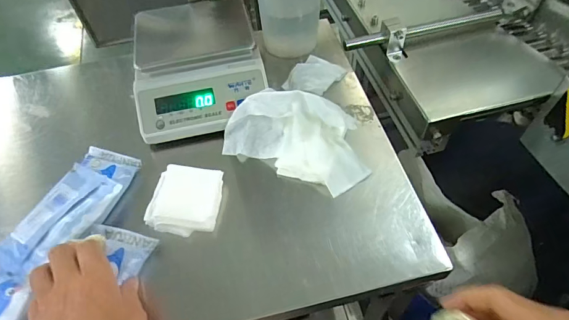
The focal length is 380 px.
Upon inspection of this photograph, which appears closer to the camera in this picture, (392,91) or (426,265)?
(426,265)

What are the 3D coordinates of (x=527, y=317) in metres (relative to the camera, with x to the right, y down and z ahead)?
(0.191, 0.124, 0.297)

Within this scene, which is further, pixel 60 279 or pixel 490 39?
pixel 490 39

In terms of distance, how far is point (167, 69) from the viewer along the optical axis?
1.770ft

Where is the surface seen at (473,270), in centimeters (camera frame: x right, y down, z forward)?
(33.9, 19.9, 67.7)

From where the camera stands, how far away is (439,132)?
23.69 inches

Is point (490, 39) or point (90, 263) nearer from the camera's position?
point (90, 263)

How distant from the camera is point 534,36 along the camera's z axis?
684mm

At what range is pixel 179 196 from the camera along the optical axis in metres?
0.46

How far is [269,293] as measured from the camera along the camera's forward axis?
0.42 meters

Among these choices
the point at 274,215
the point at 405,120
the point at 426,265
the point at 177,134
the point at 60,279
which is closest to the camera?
the point at 60,279

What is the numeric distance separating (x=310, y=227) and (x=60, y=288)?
0.26 m

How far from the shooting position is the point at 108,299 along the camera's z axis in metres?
0.34

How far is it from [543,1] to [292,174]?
0.55m

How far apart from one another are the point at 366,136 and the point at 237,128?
18.3 cm

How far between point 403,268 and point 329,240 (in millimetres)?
87

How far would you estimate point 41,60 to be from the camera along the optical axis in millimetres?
2111

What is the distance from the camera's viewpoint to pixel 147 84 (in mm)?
524

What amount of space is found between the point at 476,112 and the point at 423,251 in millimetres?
253

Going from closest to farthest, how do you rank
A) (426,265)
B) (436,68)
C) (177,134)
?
(426,265) < (177,134) < (436,68)

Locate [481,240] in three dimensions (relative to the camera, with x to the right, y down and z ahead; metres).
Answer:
(0.350, 0.143, 0.672)

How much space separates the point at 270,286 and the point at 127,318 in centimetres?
15.1

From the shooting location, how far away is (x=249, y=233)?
0.45 metres
